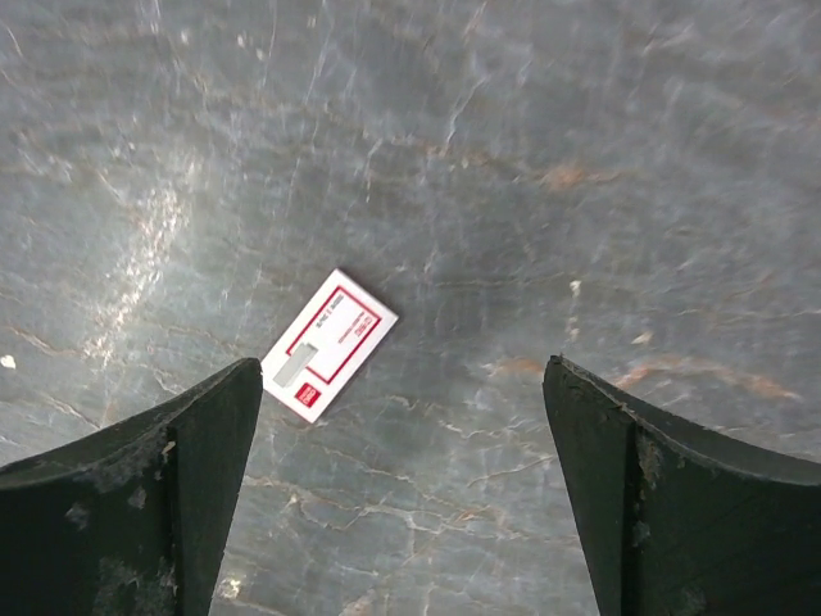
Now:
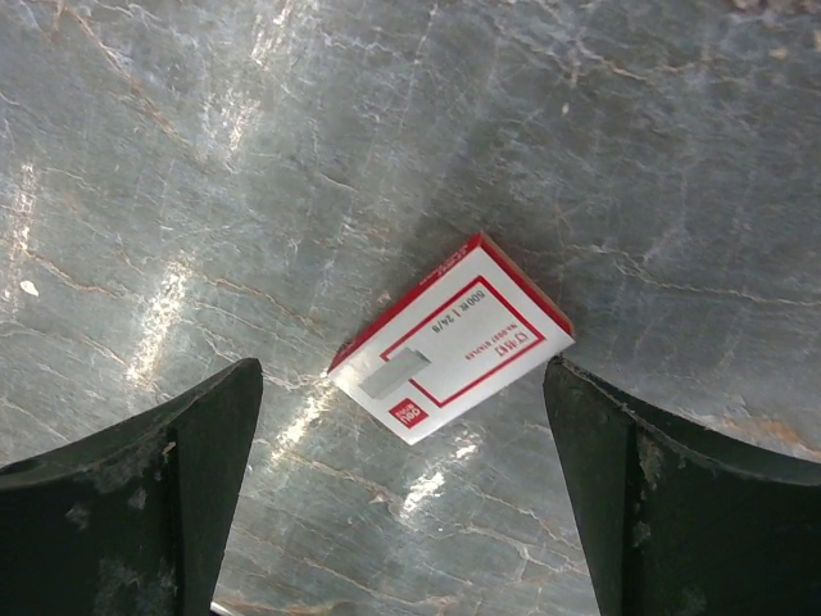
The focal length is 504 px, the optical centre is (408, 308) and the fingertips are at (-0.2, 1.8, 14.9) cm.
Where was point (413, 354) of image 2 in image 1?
[306, 347]
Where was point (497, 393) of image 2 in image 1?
[361, 369]
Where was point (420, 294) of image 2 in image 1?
[306, 305]
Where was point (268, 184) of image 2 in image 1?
[209, 256]
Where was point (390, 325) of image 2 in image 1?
[290, 330]
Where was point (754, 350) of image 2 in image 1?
[496, 314]
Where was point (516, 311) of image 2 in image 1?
[363, 304]
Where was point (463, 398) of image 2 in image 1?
[341, 374]
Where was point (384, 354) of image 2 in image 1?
[287, 351]
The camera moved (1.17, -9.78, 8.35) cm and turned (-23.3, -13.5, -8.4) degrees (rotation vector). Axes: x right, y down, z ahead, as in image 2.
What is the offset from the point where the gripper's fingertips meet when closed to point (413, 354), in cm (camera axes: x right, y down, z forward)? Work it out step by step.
Same point in image 1: (306, 347)
Lens distortion: small
With the camera's turn undone = (306, 347) rotated by (23.3, 13.5, 8.4) degrees = (436, 129)
Parallax in y = 129 - 354 = -225 px
Pixels from centre = 129 - 308 = -179 px
Depth = (focal length * move down - pixels from centre * move ahead) / parallax = (504 * (-9.78) - (-179) * 8.35) / (-225) = (-4929.12 - (-1494.65)) / (-225) = -3434.47 / (-225) = 15.3 cm
Right of the camera = (x - centre x) * depth / focal length = (413 - 408) * 15.3 / 504 = 0.2 cm
Down from the camera = (y - centre y) * depth / focal length = (354 - 308) * 15.3 / 504 = 1.4 cm
Offset = (right, down, depth) - fingertips = (0.2, 1.4, 15.3) - (-0.2, 1.8, 14.9) = (0.4, -0.4, 0.4) cm
Between the fingers? maybe
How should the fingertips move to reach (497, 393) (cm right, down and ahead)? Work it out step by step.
Same point in image 1: (361, 369)
Lens distortion: small
With the camera's turn undone = (361, 369) rotated by (23.3, 13.5, 8.4) degrees = (489, 160)
Parallax in y = 160 - 393 = -233 px
Pixels from centre = 160 - 308 = -148 px
Depth = (focal length * move down - pixels from centre * move ahead) / parallax = (504 * (-9.78) - (-148) * 8.35) / (-233) = (-4929.12 - (-1235.8)) / (-233) = -3693.32 / (-233) = 15.9 cm
Right of the camera = (x - centre x) * depth / focal length = (497 - 408) * 15.9 / 504 = 2.8 cm
Down from the camera = (y - centre y) * depth / focal length = (393 - 308) * 15.9 / 504 = 2.7 cm
Offset = (right, down, depth) - fingertips = (2.8, 2.7, 15.9) - (-0.2, 1.8, 14.9) = (3.0, 0.9, 1.0) cm
Between the fingers? maybe
